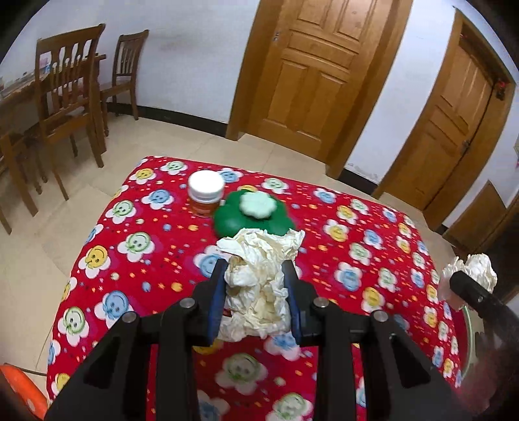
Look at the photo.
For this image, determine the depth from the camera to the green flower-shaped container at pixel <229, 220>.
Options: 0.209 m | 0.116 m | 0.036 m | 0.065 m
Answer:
0.209 m
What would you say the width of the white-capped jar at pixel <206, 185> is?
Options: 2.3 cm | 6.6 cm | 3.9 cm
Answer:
3.9 cm
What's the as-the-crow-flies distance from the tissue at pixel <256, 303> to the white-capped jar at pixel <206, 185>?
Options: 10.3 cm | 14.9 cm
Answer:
14.9 cm
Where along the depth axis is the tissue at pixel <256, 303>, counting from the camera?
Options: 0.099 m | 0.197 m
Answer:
0.099 m
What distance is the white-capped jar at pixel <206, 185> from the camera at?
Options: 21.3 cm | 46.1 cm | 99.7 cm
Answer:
21.3 cm
